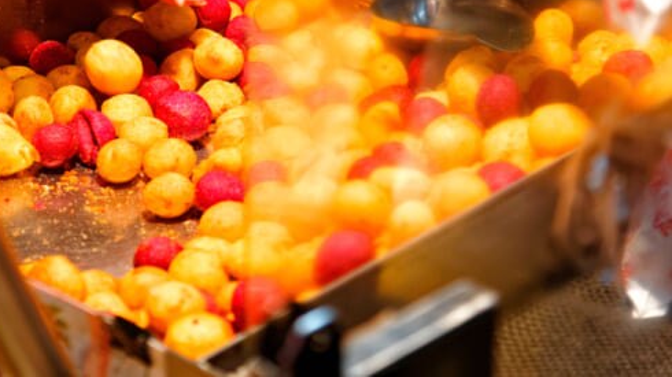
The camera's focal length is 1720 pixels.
### Tell me the distance from the camera to the orange fried ball seen at [557, 129].
A: 954 mm
B: 441 mm
C: 648 mm
A

### Less than 3000 mm between the lens and the metal scoop seen at [443, 11]?
A: Yes
B: No
A

### Work out how far the yellow sweet potato ball seen at [198, 333] is from the camera's viewpoint.
A: 1023 mm
B: 1953 mm
A

### Tell me if the spot at [110, 92] is beyond 600 mm from the camera.
A: Yes
B: No
A

